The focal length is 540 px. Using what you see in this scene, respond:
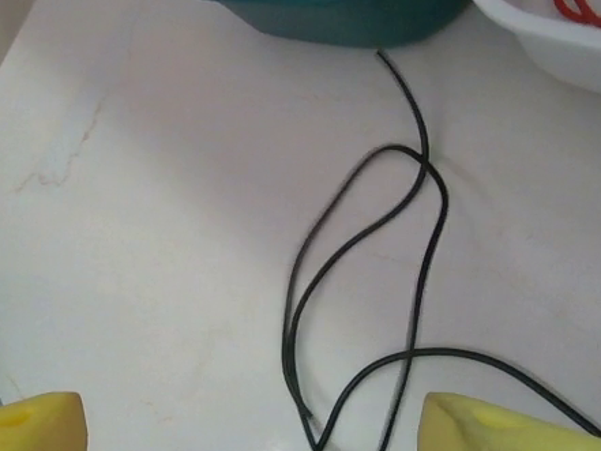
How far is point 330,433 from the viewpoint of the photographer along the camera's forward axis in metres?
0.239

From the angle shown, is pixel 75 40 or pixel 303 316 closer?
pixel 303 316

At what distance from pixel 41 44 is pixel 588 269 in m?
0.470

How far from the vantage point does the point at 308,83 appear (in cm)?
29.5

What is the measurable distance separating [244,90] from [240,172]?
5.2 centimetres

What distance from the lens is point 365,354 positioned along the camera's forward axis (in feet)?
0.788

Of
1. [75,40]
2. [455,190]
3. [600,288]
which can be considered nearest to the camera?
[600,288]

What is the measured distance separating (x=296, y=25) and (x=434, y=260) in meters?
0.131

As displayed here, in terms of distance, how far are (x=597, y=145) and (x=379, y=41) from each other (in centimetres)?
10.3

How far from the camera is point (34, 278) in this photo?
38.6 cm

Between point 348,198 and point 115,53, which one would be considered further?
point 115,53

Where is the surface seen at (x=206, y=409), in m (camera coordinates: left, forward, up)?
(0.049, 0.276, -0.096)

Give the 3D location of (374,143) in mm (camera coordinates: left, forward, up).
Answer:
(-35, 265, 40)

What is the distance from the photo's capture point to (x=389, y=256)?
9.71 inches

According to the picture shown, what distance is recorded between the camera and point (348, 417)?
23.7cm

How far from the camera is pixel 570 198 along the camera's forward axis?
0.215 metres

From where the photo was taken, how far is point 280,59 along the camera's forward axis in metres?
0.311

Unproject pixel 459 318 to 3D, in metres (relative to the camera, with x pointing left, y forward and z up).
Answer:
(-0.064, 0.224, -0.038)

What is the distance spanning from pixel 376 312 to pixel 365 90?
0.112 metres

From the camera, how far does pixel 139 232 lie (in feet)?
1.106

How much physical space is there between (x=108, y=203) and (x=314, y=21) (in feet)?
0.644

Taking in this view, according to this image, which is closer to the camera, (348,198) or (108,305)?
(348,198)

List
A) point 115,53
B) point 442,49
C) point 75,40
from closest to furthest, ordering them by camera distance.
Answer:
point 442,49 → point 115,53 → point 75,40
